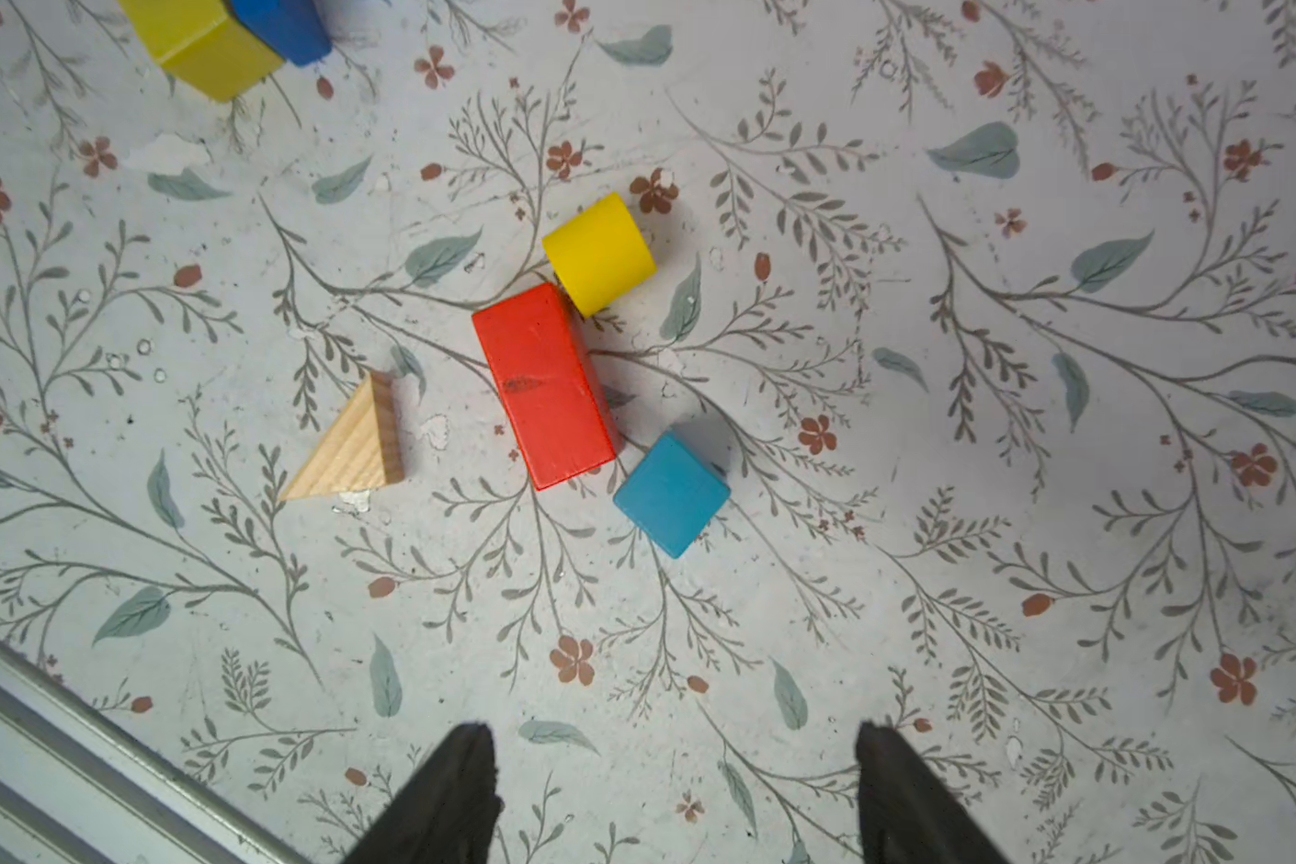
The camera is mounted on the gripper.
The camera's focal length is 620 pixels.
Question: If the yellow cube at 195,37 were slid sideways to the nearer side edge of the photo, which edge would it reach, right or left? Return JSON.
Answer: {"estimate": "left"}

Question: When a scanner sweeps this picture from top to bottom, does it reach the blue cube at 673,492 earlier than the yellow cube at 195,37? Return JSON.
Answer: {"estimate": "no"}

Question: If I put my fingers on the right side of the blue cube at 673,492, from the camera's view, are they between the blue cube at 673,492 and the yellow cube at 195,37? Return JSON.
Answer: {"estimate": "no"}

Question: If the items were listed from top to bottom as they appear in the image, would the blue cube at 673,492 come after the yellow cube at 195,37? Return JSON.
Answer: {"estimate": "yes"}

